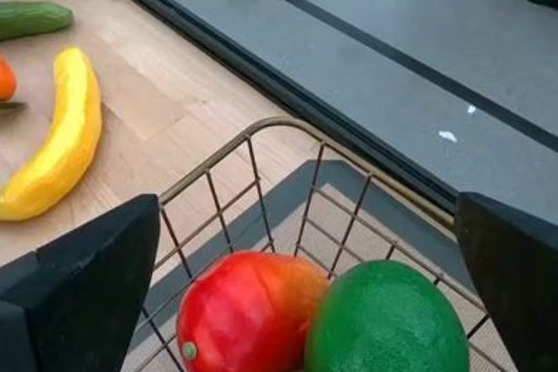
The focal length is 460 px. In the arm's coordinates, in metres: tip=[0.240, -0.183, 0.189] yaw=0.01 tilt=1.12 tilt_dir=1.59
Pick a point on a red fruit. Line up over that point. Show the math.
Red fruit: pixel (252, 300)
Where the gripper would land: (289, 367)
Offset right in the image ≈ -0.016 m
Offset up in the image ≈ 0.024 m
Image right, in the arm's axes = (cos(yaw), sin(yaw)) = (cos(0.01), sin(0.01)) = (1.000, 0.010)
Image up, in the arm's axes = (-sin(yaw), cos(yaw)) = (-0.010, 1.000)
Move = offset right × image right + offset up × image up = -0.016 × (1.000, 0.010) + 0.024 × (-0.010, 1.000) = (-0.016, 0.024) m
New position = tip + move = (0.240, -0.183) + (-0.016, 0.024) = (0.224, -0.159) m
Distance to move = √((-0.016)² + 0.024²) = 0.029 m
Lined up before the move (within 0.02 m)? 0.029 ≥ 0.02, so no
